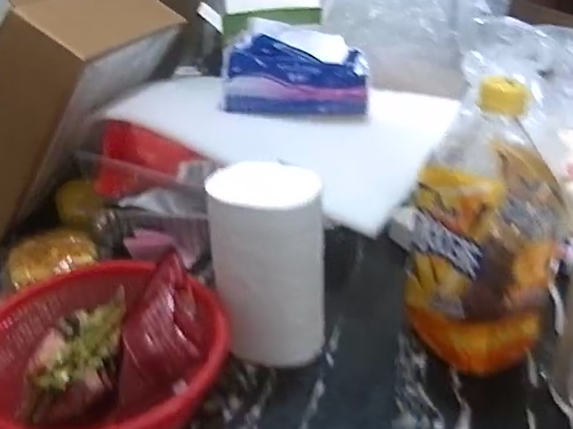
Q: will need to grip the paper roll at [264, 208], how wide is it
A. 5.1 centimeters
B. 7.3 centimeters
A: B.
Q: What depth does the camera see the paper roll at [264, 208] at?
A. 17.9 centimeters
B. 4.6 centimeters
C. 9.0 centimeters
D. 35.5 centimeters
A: D.
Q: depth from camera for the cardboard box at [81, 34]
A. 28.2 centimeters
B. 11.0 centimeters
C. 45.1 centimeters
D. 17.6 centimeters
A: C.
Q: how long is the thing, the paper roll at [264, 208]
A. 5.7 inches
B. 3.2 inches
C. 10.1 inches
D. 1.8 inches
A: A.
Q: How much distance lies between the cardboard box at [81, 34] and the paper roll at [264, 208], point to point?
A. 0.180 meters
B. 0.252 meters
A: B.
